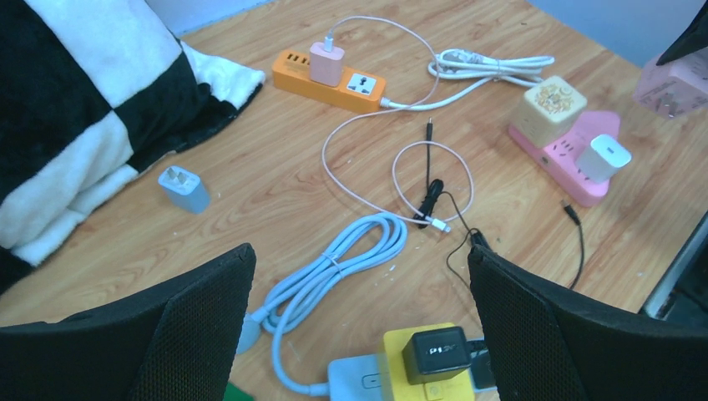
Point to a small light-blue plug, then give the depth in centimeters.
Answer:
(185, 190), 37.7 centimeters

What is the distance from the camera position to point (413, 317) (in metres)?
0.369

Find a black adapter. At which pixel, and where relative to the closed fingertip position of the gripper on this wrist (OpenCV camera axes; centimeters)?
(434, 354), offset (4.7, 7.5, 7.4)

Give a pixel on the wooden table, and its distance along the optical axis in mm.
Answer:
(275,159), 457 mm

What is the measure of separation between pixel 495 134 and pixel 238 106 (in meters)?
0.355

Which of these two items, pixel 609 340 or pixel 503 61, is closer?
pixel 609 340

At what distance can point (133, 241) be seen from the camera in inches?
15.25

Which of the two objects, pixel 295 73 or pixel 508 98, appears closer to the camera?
pixel 295 73

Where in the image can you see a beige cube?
(555,100)

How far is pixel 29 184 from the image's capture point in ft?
1.026

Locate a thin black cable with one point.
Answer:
[431,196]

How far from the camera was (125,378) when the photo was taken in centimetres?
7.0

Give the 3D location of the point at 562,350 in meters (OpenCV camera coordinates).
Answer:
(0.044, 0.032, 0.077)

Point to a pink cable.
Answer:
[323, 157]

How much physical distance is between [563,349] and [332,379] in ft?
0.886

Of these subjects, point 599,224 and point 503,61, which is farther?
point 503,61

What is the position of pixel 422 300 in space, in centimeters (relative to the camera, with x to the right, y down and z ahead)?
(6.5, 10.1, 37.9)

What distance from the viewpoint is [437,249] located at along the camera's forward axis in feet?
1.345

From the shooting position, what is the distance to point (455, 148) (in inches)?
19.26

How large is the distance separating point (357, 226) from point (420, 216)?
0.084 m

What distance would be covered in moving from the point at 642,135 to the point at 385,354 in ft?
1.711

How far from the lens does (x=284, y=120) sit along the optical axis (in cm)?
49.1

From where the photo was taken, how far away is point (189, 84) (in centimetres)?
44.0
